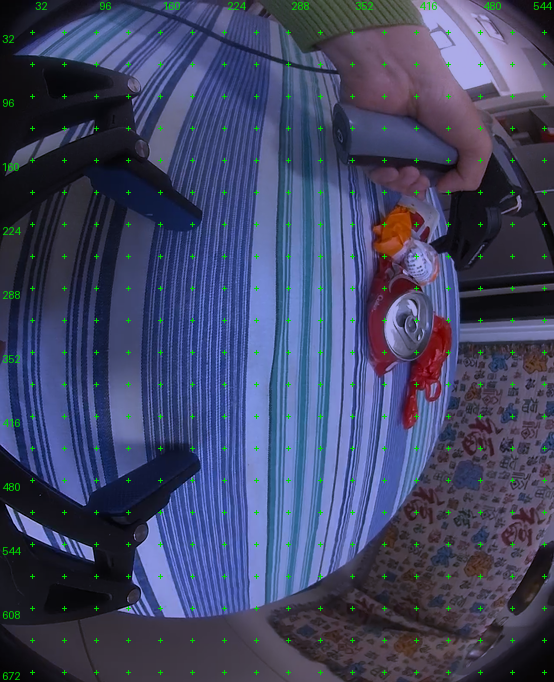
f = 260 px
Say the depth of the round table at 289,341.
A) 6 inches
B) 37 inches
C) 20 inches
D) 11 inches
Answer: A
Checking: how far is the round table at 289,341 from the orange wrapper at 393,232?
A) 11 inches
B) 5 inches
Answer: B
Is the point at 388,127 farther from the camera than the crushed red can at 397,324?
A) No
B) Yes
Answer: A
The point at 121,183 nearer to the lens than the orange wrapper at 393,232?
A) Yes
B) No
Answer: A
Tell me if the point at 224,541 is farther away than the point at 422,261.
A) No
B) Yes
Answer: A
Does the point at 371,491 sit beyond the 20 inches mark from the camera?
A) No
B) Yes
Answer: A
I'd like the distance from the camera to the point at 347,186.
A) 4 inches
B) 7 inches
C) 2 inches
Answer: B
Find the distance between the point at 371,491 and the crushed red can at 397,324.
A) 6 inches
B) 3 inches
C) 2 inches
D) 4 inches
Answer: A
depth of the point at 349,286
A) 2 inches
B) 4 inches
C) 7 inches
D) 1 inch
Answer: C
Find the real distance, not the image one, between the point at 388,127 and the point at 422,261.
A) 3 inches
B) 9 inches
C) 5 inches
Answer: C
